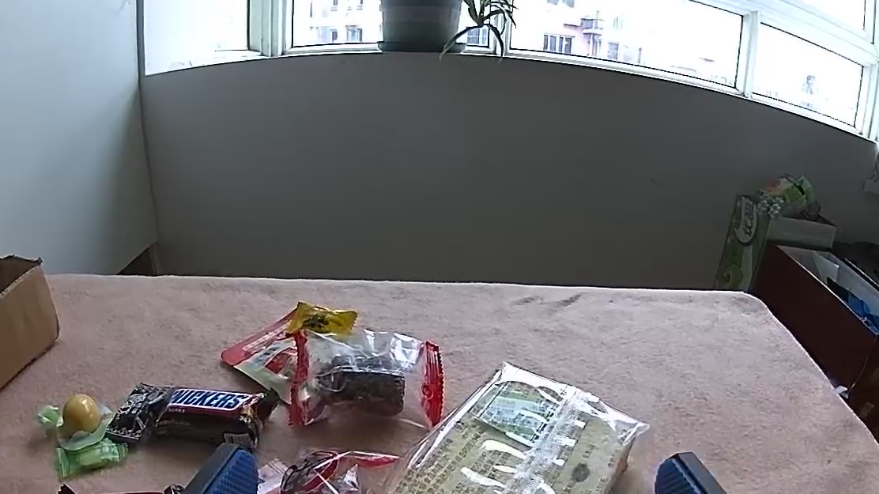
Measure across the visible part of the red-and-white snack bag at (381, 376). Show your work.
Physical span ≈ 8.2 cm
Opposite edges: (295, 376), (443, 377)
Span in pixels = √((443 - 295)² + (377 - 376)²) = 148 px
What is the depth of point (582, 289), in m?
0.400
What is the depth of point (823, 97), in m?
1.352
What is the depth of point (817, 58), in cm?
127.0
